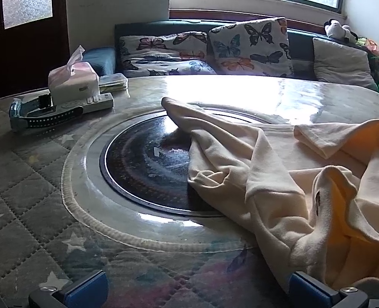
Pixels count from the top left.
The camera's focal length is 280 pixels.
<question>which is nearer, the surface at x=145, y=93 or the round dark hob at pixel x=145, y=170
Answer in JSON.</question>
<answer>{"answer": "round dark hob at pixel x=145, y=170"}</answer>
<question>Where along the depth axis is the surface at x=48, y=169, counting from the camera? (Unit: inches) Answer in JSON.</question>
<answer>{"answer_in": 11.9}</answer>
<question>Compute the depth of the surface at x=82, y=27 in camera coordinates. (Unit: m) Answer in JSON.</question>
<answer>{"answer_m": 1.929}</answer>
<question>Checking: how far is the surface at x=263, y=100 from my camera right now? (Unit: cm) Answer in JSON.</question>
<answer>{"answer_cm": 51.0}</answer>
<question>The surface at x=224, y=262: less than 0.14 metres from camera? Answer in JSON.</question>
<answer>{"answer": false}</answer>
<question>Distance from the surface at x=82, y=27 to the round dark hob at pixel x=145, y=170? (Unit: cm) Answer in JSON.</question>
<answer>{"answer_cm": 207.8}</answer>
